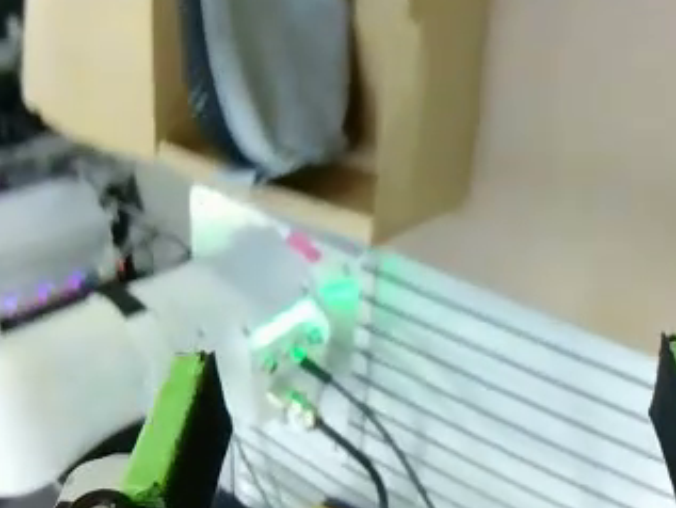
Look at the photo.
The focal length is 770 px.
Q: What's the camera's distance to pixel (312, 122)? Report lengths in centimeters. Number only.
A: 42.1
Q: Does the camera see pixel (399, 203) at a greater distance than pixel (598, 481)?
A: No
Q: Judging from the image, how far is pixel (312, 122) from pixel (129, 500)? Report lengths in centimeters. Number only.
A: 33.7
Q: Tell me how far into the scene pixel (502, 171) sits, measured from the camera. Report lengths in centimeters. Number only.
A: 41.8
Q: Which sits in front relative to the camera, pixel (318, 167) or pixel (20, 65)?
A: pixel (318, 167)
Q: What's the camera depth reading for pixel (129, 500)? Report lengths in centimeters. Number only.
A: 10.1
